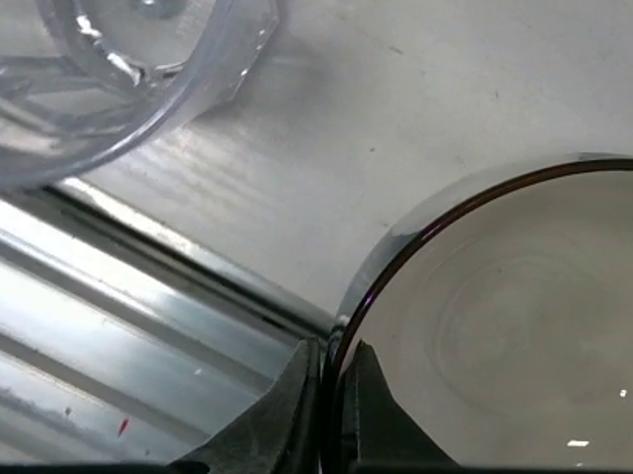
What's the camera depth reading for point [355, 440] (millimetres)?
approximately 85 mm

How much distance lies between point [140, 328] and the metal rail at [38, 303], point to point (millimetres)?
approximately 33 mm

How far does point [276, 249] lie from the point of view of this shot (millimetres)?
approximately 189 mm

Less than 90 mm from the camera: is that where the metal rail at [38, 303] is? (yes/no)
no

